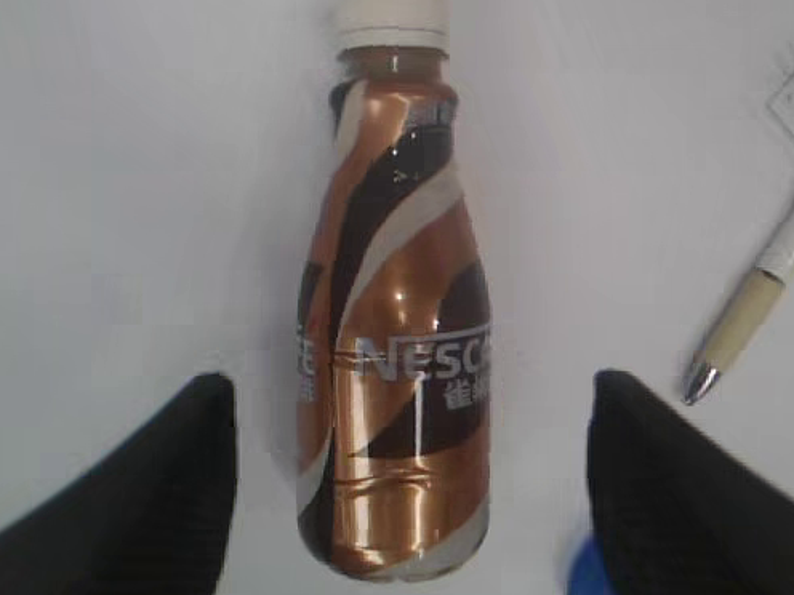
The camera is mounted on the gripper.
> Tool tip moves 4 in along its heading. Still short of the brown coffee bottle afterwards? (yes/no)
no
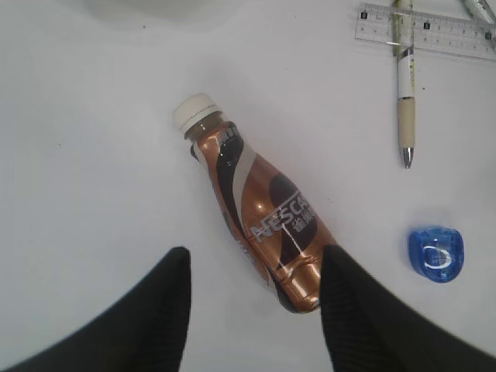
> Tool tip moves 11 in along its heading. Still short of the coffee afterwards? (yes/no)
no
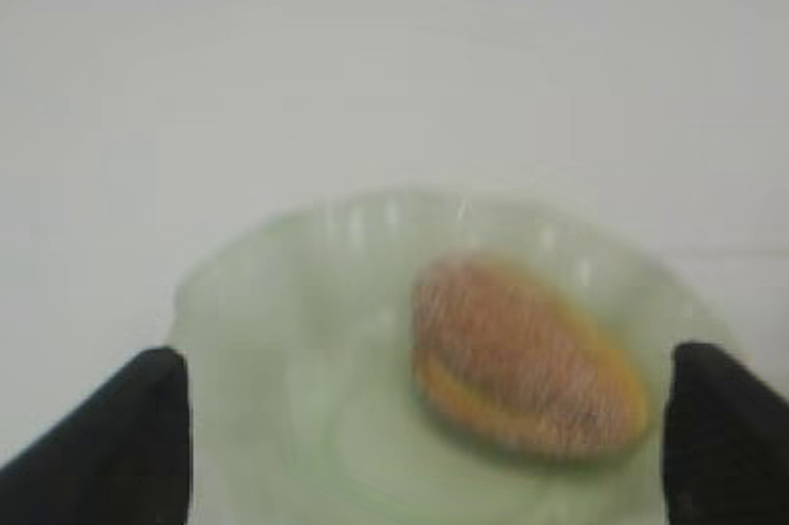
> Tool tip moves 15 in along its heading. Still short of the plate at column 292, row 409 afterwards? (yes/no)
no
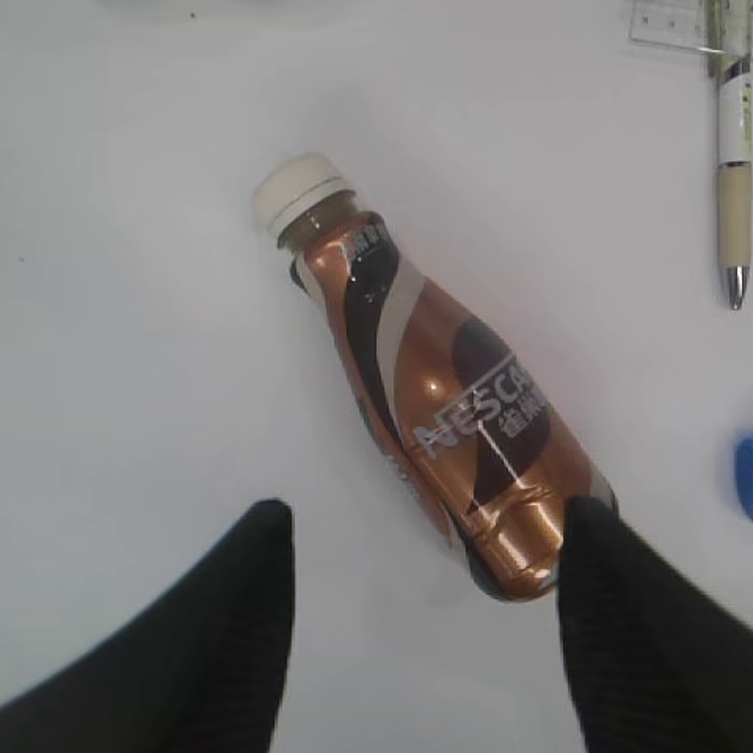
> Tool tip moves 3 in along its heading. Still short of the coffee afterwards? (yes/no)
yes
